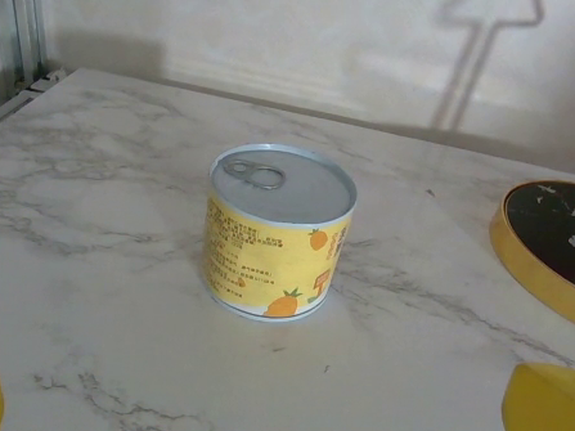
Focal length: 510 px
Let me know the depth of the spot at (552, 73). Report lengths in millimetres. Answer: 446 millimetres.
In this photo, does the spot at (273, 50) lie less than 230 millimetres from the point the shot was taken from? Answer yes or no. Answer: No
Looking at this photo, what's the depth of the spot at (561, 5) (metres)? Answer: I'd say 0.418 metres.
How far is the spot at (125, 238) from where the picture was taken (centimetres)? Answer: That's 28.7 centimetres.
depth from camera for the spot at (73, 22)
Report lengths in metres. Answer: The spot at (73, 22) sits about 0.475 metres away.
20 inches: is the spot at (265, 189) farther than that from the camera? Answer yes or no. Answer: No
